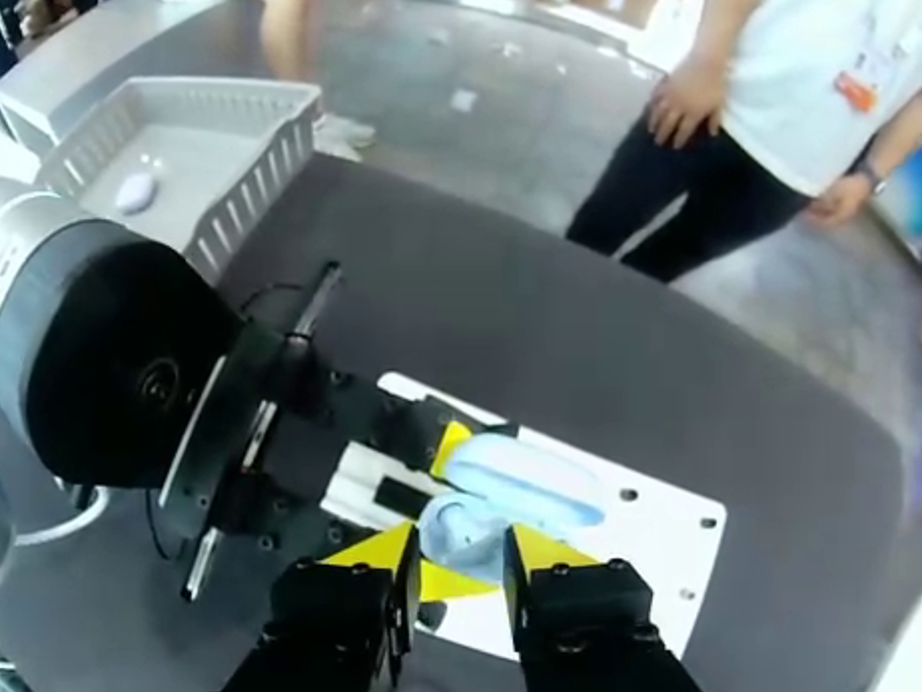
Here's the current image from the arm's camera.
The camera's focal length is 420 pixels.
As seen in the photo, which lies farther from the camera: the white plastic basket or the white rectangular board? The white plastic basket
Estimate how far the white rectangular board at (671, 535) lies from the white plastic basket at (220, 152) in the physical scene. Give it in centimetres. 57.2 cm
